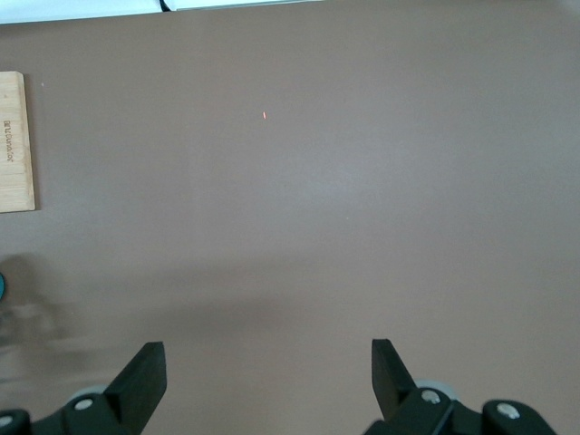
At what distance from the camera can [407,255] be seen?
0.611 meters

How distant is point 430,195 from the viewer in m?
0.609

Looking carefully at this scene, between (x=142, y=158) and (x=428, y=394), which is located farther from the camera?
(x=142, y=158)

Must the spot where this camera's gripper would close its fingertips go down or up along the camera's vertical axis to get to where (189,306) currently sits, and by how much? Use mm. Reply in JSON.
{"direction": "down", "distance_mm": 94}

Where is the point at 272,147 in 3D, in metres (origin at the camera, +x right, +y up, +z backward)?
(-0.035, 0.124, -0.609)

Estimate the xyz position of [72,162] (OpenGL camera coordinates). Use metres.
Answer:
(-0.384, 0.099, -0.609)

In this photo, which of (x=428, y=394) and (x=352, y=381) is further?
(x=352, y=381)

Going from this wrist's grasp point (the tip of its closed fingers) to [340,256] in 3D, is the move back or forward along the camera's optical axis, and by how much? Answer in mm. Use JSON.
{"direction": "forward", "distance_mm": 448}

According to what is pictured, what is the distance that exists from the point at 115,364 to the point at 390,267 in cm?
51.3

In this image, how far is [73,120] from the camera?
1.995 ft

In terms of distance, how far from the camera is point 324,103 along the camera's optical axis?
23.90 inches

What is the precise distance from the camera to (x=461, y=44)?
60.4cm

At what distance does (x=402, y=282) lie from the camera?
612 millimetres

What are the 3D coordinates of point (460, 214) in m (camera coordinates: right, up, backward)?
(0.294, 0.008, -0.610)

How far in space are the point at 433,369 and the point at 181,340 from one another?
0.447 metres

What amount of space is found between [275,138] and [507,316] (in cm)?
51.4

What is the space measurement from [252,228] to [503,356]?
0.497 meters

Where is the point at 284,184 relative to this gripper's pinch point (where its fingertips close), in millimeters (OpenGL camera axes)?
(-3, 120, -446)

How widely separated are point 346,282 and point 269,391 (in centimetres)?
23.5

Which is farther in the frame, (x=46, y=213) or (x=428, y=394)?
(x=46, y=213)

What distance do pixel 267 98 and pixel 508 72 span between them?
1.386ft

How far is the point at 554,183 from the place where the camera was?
1.995 ft

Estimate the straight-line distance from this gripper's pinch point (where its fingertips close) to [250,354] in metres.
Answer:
0.489

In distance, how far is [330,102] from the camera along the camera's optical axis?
607mm

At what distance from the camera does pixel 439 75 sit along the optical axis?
60.6 cm
